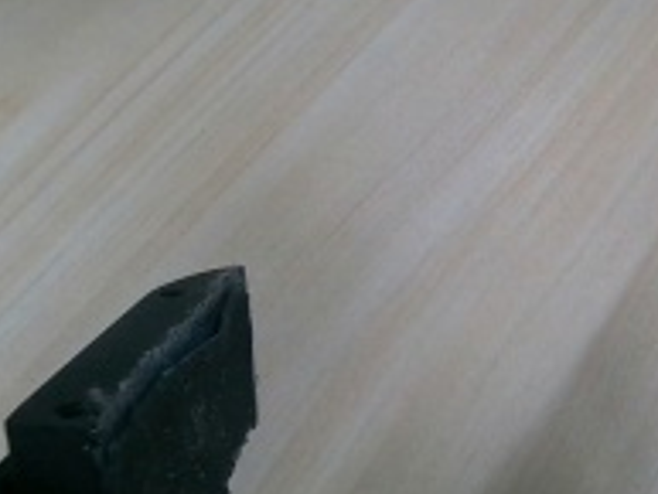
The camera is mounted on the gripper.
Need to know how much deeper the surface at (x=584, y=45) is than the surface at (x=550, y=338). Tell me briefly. Looks like 3 centimeters.
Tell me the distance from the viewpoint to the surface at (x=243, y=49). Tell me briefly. Its depth is about 18 centimeters.
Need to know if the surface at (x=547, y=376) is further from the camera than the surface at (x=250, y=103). No
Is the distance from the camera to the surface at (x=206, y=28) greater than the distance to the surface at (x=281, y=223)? Yes
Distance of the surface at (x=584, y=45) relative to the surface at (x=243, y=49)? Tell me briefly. Roughly 8 centimeters.
